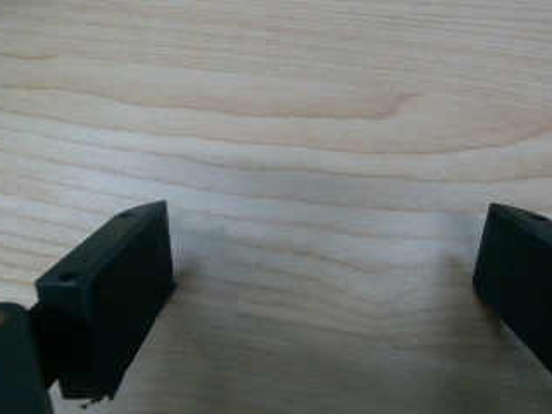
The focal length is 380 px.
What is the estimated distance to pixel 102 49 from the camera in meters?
0.145

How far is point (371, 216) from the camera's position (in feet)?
0.357

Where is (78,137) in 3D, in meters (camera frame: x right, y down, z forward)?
(-0.065, -0.023, 0.125)

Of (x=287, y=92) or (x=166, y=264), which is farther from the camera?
(x=287, y=92)

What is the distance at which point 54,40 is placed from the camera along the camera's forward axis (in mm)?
148

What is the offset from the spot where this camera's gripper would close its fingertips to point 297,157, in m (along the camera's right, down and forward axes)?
(-0.005, -0.022, 0.007)

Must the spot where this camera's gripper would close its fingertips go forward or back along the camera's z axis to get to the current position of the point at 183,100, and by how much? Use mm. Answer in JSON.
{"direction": "forward", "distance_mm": 19}

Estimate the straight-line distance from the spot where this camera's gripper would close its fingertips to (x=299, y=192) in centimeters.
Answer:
1.2

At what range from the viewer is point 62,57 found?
14.3cm

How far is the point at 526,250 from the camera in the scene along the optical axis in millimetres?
71

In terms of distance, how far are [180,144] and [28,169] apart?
48mm

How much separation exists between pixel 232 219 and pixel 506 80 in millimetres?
110

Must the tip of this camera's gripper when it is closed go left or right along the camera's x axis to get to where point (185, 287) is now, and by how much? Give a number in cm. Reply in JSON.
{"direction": "left", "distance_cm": 3.6}

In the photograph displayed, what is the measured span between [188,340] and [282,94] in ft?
0.280

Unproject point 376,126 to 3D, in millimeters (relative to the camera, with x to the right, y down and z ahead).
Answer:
(34, -27, 124)

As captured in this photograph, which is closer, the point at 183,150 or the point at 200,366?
the point at 200,366

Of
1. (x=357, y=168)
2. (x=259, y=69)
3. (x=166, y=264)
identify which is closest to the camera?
(x=166, y=264)

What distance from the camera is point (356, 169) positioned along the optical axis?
0.116 meters

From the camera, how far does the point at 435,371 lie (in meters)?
0.089

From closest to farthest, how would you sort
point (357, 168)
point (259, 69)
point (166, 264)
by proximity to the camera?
point (166, 264)
point (357, 168)
point (259, 69)

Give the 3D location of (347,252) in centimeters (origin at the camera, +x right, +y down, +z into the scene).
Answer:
(2.0, 1.3, 10.4)

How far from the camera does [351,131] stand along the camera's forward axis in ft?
0.403

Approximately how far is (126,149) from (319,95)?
2.65 inches

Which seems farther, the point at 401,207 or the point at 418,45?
the point at 418,45

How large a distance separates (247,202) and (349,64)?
0.067 m

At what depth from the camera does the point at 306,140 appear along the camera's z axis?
0.122 m
